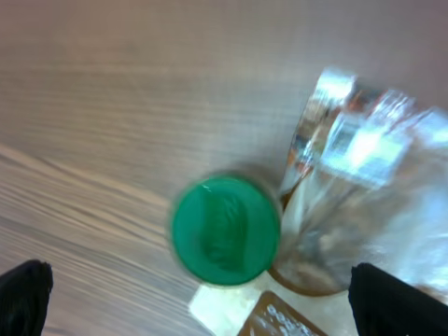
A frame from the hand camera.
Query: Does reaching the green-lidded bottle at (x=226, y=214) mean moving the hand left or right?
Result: right
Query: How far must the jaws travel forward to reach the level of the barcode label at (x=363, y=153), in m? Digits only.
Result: 0.119
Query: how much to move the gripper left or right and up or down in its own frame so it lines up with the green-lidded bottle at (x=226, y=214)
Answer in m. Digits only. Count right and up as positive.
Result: 0.011, -0.023
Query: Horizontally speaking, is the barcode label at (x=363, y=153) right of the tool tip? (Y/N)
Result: Y
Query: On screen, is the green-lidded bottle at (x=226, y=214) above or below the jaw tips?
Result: above
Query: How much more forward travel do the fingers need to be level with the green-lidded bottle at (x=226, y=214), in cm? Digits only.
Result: 7.1
